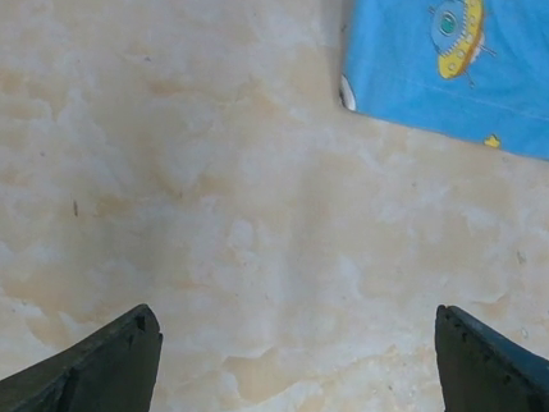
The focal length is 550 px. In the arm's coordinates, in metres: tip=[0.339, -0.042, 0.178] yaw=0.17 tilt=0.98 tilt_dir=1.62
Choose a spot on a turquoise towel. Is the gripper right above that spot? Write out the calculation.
Turquoise towel: pixel (480, 13)
Going straight down, the gripper lands at: (243, 313)
Error right in the picture ≈ 0.142 m
Error up in the picture ≈ 0.184 m
Picture right, in the arm's axes = (cos(yaw), sin(yaw)) = (cos(0.17), sin(0.17)) = (0.986, 0.169)
Picture up, in the arm's axes = (-sin(yaw), cos(yaw)) = (-0.169, 0.986)
Move = error right × picture right + error up × picture up = 0.142 × (0.986, 0.169) + 0.184 × (-0.169, 0.986) = (0.109, 0.205) m
Goal = tip + move = (0.339, -0.042) + (0.109, 0.205) = (0.448, 0.163) m
Length of the move = √(0.109² + 0.205²) = 0.232 m
Lined up (within 0.02 m)? 0.232 ≥ 0.02, so no
